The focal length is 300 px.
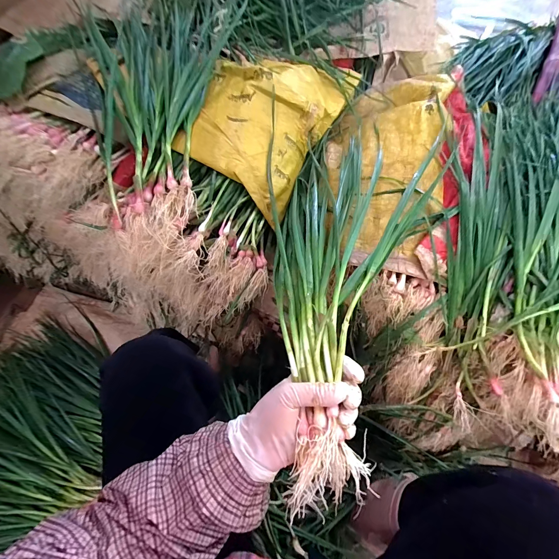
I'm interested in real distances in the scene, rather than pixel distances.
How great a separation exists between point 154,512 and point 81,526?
0.268 feet

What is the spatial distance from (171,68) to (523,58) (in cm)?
80.9

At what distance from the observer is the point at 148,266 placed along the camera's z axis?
472 millimetres

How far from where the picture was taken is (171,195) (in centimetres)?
46.6

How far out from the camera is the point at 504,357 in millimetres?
434

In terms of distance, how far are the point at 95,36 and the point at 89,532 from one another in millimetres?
761

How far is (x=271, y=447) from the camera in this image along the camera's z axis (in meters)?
0.289

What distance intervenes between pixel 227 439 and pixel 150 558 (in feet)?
0.426

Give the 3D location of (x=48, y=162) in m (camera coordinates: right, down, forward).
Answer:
(-0.401, -0.203, 0.515)

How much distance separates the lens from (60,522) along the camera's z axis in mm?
301

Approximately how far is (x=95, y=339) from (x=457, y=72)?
1.204m

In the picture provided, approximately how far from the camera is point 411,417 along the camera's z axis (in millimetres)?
511

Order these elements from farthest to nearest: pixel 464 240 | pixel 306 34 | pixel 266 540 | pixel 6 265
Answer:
pixel 6 265
pixel 306 34
pixel 266 540
pixel 464 240

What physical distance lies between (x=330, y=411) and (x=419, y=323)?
10.44 inches

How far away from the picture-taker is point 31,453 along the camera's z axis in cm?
67.9

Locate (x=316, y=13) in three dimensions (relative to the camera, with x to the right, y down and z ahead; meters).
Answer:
(0.088, -0.631, 0.702)

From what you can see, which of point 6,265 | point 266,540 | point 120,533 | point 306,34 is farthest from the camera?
point 6,265

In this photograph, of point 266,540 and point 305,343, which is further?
point 266,540

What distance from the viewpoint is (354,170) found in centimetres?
54.6

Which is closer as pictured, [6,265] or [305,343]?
[305,343]

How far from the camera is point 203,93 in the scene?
566 millimetres

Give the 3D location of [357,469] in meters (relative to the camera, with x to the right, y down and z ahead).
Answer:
(0.073, 0.178, 0.277)

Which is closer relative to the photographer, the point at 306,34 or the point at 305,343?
the point at 305,343
